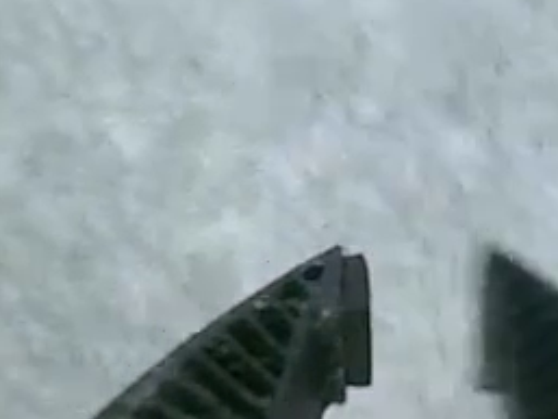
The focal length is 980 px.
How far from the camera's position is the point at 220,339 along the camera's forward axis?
11.5cm

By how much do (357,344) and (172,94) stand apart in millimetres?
116

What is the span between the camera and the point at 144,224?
242mm

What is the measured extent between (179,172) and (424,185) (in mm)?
57

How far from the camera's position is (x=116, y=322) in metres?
0.253

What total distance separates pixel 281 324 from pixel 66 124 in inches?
5.18

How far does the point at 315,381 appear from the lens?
11.8 centimetres

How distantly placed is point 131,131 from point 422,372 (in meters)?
0.091

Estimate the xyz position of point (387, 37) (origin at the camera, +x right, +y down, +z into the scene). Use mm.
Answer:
(24, -38, 215)

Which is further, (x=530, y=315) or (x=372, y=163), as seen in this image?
(x=372, y=163)

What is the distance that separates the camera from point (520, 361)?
0.355 feet

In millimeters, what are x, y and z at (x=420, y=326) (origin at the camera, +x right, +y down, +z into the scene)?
(34, 29, 240)

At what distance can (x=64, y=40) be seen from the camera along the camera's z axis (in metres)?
0.229

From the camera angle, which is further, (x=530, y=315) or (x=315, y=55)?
(x=315, y=55)

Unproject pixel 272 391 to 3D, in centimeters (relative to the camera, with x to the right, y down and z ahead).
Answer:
(-0.1, 1.9, 10.7)

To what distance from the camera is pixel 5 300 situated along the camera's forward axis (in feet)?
0.837

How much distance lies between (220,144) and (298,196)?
0.071 ft

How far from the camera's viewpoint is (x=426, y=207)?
228 mm

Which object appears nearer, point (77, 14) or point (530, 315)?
point (530, 315)

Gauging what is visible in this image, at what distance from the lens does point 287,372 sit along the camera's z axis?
10.9cm

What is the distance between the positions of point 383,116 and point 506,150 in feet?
0.096
